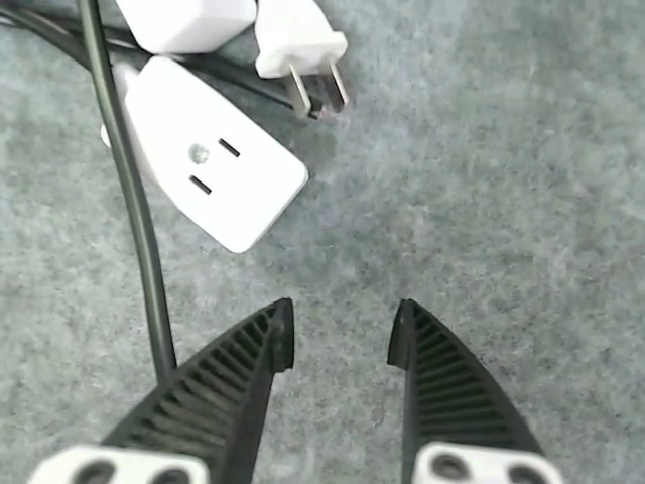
- Compare the depth of pixel x=228, y=24 and pixel x=178, y=265. Which is farther?
= pixel x=178, y=265
- Compare the depth of pixel x=136, y=443 and pixel x=128, y=234. Which is farther?
= pixel x=128, y=234
- Estimate the true distance between pixel x=219, y=297 and pixel x=128, y=234. Report lengths in millimeters. Digits only.
= 34
- Give me the depth of pixel x=59, y=319. Report lengths in millimeters. Digits only.
= 141
- Quick one: depth of pixel x=11, y=147 in millimeters? Digits only.
= 134
